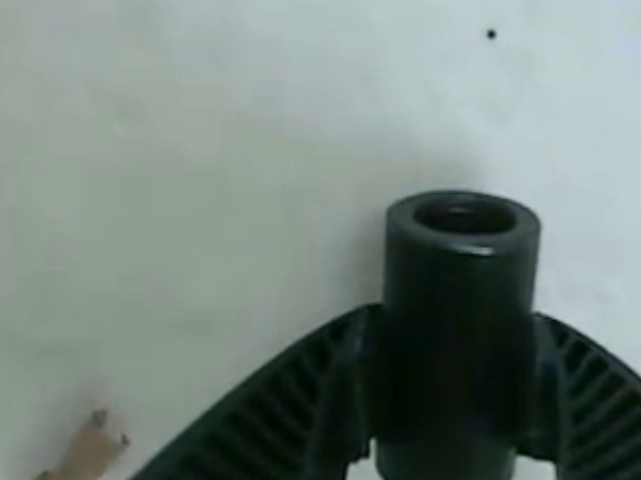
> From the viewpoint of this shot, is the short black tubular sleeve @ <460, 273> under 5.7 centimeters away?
no
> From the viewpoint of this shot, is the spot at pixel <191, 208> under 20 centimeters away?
yes
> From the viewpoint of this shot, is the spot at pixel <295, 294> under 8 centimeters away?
no
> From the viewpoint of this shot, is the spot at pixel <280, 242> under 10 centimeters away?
no
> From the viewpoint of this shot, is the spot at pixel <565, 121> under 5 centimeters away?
no
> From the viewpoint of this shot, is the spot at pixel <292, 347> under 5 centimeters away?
no
